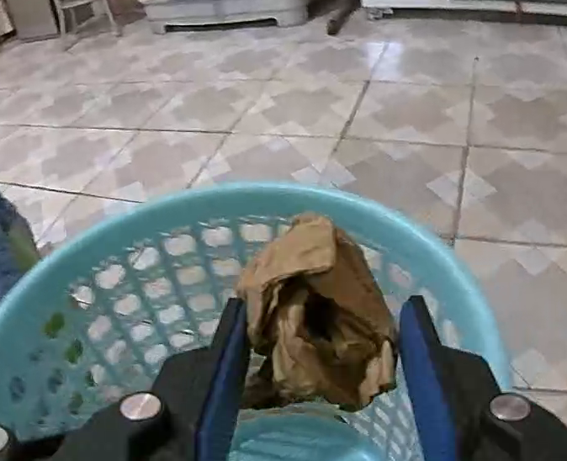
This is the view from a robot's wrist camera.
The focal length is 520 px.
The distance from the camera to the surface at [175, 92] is 162.2 cm.
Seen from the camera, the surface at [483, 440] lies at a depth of 7.4 cm.
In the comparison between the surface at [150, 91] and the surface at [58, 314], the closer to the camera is the surface at [58, 314].
